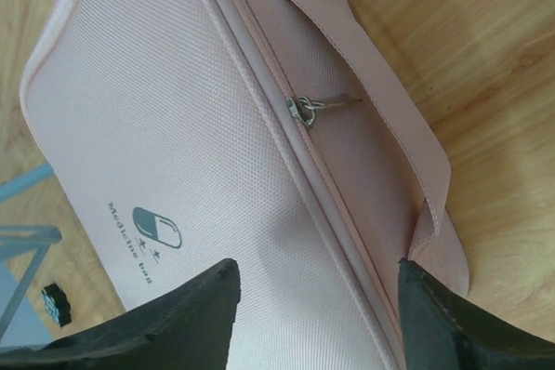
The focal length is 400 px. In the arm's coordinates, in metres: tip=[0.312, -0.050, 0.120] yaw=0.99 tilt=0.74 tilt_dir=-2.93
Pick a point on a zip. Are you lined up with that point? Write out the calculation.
Zip: pixel (302, 106)
Spot straight below the gripper: (322, 263)
Error right in the image ~ -0.013 m
Error up in the image ~ 0.058 m
Image right, in the arm's axes = (cos(yaw), sin(yaw)) = (cos(0.99), sin(0.99)) = (0.549, 0.836)
Image up, in the arm's axes = (-sin(yaw), cos(yaw)) = (-0.836, 0.549)
Move = error right * image right + error up * image up = -0.013 * (0.549, 0.836) + 0.058 * (-0.836, 0.549) = (-0.056, 0.021) m
New position = tip + move = (0.312, -0.050) + (-0.056, 0.021) = (0.256, -0.029) m
Distance to move = sqrt((-0.056)**2 + 0.021**2) = 0.060 m
Lined up (within 0.02 m)? 0.060 >= 0.02, so no
